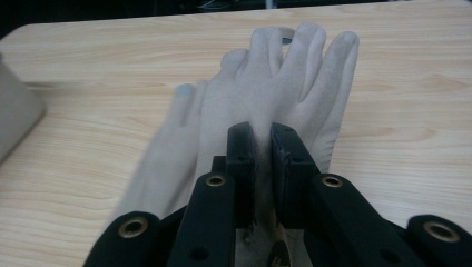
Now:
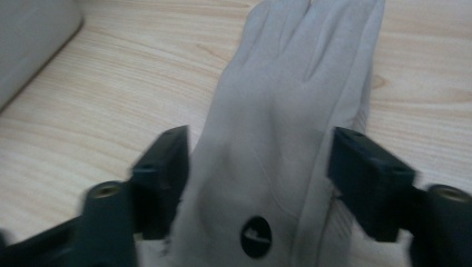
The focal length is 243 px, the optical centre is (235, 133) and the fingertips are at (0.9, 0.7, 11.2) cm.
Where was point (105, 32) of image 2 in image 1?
[62, 116]
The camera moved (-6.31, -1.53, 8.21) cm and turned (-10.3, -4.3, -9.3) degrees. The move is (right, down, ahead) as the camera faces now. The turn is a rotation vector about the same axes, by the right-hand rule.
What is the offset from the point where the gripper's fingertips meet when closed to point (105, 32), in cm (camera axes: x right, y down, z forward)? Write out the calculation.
Same point in image 1: (62, 116)
Lens distortion: small
Without the rotation = (62, 116) rotated by (10.3, 4.3, 9.3) degrees = (90, 47)
Parallax in x = 90 − 105 = -15 px
Pixels from centre = 90 − 235 = -145 px
Depth = (focal length × move right − pixels from centre × move ahead) / parallax = (243 × (-6.31) − (-145) × 8.21) / (-15) = (-1533.33 − (-1190.45)) / (-15) = -342.88 / (-15) = 22.9 cm
Right of the camera ≈ -12.4 cm
Down from the camera ≈ -9.6 cm
Offset = (right, down, depth) − fingertips = (-12.4, -9.6, 22.9) − (0.9, 0.7, 11.2) = (-13.3, -10.3, 11.7) cm
Between the fingers? no
